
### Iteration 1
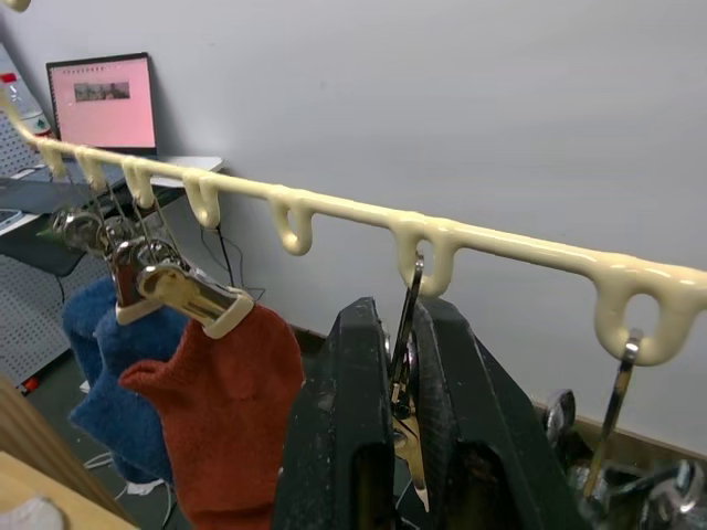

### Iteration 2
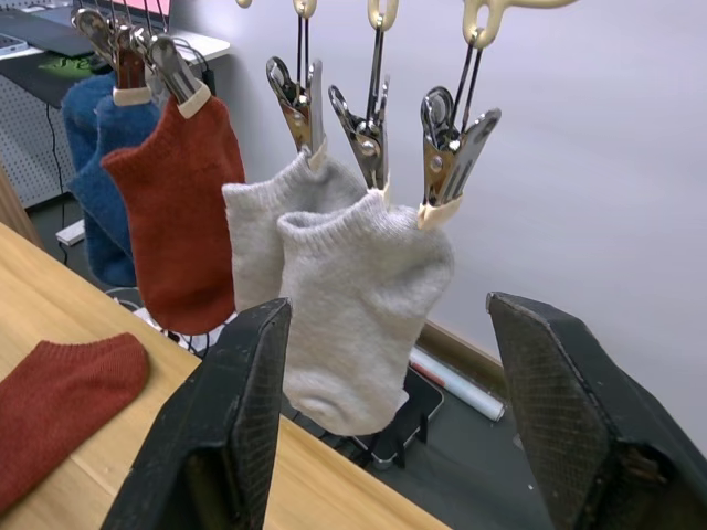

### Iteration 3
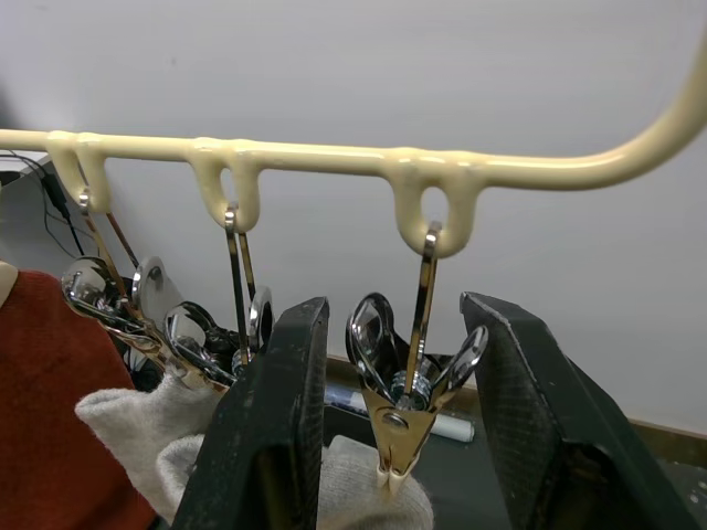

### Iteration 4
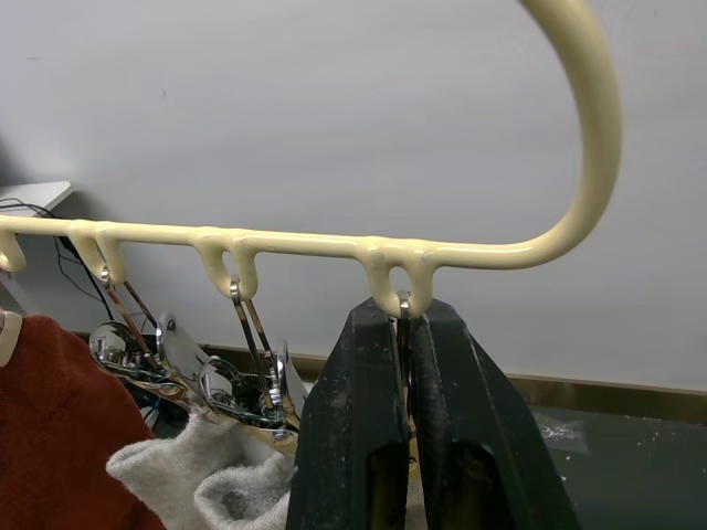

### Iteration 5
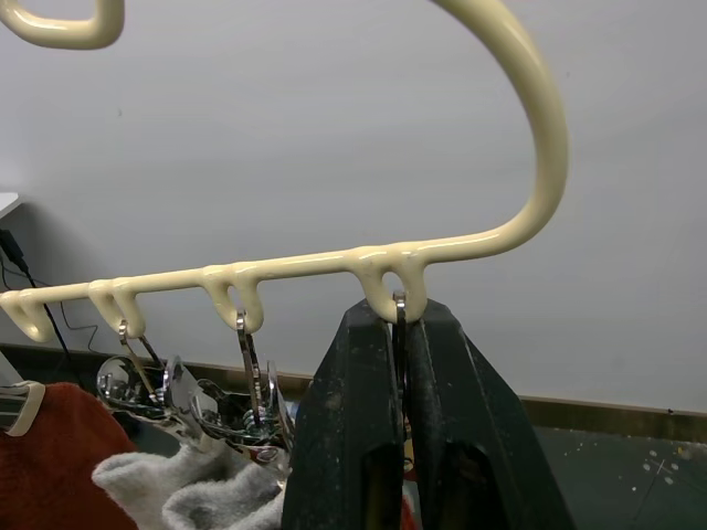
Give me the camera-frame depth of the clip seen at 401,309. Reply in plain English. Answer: It's about 85 mm away.
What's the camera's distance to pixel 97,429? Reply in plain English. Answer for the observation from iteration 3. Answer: Roughly 154 mm from the viewpoint.
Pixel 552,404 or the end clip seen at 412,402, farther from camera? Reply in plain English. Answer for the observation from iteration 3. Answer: The end clip seen at 412,402 is deeper.
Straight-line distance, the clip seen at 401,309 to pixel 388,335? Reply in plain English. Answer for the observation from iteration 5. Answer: Around 9 mm, point to point.
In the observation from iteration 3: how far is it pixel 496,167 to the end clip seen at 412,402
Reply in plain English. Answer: 54 mm
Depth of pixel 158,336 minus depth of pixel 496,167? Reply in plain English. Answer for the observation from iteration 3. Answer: It's 46 mm farther away.
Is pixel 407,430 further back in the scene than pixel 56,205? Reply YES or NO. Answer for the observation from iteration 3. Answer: NO
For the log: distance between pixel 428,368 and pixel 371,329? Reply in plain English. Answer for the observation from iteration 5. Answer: Looks like 13 mm.
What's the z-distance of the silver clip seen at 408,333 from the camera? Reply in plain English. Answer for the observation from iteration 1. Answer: It's about 93 mm away.
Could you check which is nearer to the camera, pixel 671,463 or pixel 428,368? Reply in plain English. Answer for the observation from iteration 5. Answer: The nearer one is pixel 428,368.
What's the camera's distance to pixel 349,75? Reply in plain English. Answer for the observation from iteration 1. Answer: Close to 819 mm.
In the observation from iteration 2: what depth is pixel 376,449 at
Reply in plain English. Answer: Looks like 908 mm.
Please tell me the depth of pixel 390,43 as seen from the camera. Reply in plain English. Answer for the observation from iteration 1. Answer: I'd say 755 mm.
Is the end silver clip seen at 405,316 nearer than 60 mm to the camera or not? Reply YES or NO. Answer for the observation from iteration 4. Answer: NO
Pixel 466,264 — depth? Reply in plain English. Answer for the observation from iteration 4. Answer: It's 77 mm away.
